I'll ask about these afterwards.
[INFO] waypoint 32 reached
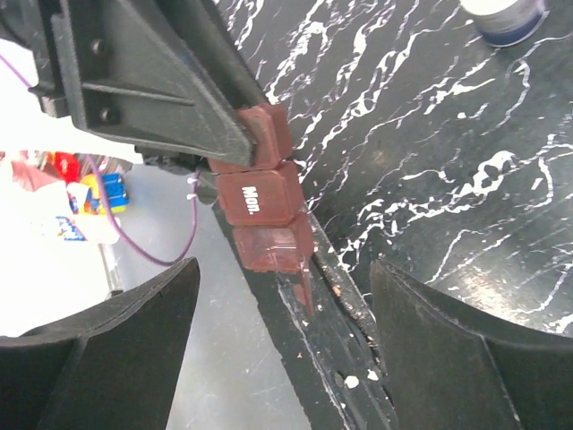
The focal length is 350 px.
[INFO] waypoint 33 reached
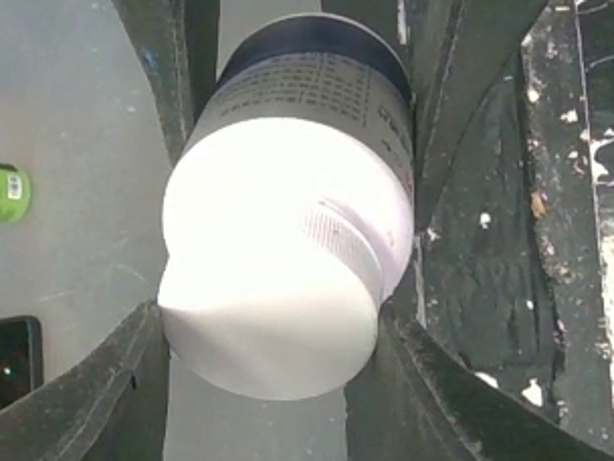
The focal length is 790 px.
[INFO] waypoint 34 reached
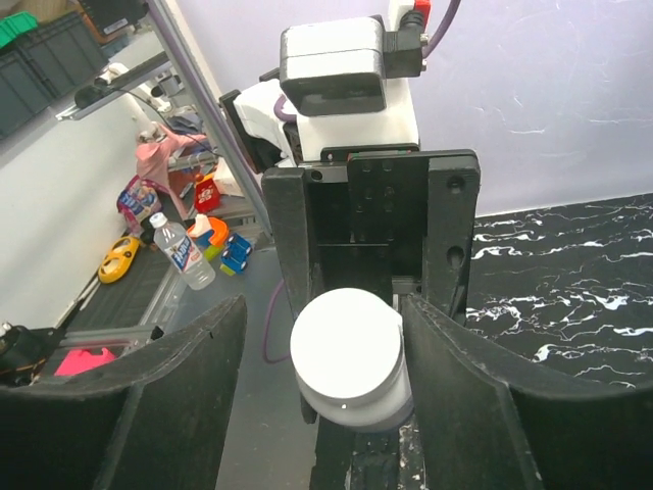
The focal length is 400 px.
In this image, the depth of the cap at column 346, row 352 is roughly 137 mm.
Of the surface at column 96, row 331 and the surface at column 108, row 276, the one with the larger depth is the surface at column 108, row 276.
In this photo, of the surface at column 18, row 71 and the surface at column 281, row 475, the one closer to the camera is the surface at column 281, row 475.
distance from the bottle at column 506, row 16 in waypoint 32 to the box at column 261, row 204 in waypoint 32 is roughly 253 mm
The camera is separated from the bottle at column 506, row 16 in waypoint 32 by 268 mm.
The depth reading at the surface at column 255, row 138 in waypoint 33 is 146 mm.
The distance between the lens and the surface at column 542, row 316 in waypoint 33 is 426 mm.
